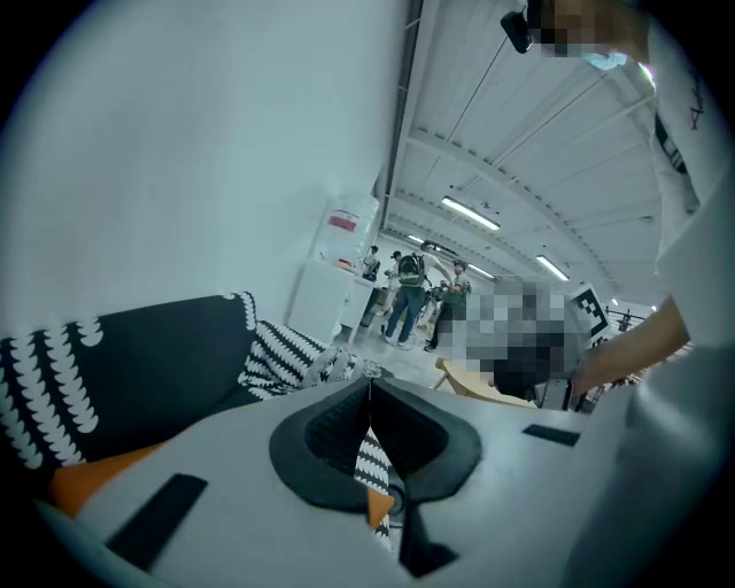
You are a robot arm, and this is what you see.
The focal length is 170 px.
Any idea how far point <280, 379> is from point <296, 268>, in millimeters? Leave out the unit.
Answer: 607
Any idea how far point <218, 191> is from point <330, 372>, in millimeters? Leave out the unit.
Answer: 617
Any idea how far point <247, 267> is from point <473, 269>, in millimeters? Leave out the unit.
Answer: 4655
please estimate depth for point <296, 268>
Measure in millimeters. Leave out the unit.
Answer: 944
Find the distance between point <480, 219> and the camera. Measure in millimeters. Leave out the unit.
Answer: 2544
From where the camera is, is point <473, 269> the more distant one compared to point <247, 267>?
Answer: Yes.
